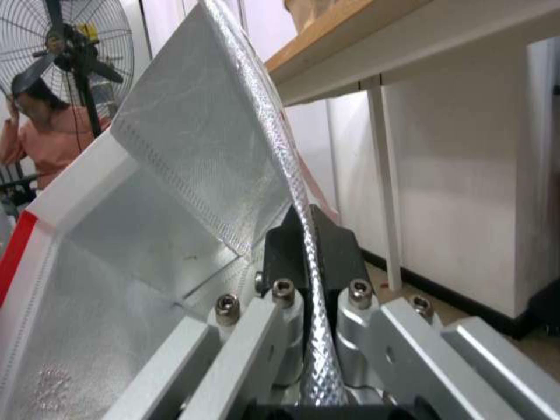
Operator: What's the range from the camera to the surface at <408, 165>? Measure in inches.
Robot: 44.6 inches
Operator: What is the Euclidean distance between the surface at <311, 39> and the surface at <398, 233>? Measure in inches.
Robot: 39.4 inches
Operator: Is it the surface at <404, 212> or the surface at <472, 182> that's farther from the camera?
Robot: The surface at <404, 212>
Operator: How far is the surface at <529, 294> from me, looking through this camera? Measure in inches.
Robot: 35.5 inches
